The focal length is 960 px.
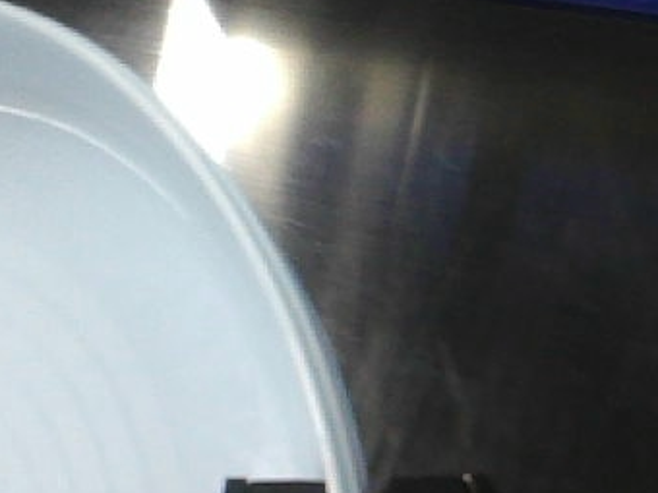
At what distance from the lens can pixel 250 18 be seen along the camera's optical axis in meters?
0.48

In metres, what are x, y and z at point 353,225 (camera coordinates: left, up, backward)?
(-0.010, 0.009, -0.403)

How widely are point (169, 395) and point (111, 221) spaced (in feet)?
0.09

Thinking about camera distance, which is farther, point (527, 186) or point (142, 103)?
point (527, 186)

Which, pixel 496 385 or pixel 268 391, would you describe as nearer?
pixel 268 391

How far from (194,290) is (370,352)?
23.2 centimetres

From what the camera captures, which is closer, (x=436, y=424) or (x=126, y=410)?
(x=126, y=410)

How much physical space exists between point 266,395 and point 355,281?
0.25 meters

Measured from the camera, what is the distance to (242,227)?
12.0 centimetres

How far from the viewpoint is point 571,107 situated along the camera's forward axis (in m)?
0.42

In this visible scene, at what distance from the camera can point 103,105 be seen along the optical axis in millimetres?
135

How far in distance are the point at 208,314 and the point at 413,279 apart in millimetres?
252

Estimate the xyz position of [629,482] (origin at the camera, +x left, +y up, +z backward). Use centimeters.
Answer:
(-10.5, -8.2, -32.9)

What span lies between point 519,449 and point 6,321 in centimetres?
22.8

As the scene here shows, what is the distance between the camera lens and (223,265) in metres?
0.14

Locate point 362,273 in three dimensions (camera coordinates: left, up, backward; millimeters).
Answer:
(-14, -11, -389)

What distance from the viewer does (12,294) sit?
0.15 m

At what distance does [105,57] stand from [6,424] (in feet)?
0.21

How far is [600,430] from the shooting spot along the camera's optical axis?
1.118 ft

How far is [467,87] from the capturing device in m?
0.43

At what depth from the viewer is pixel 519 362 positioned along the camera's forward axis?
1.177 ft
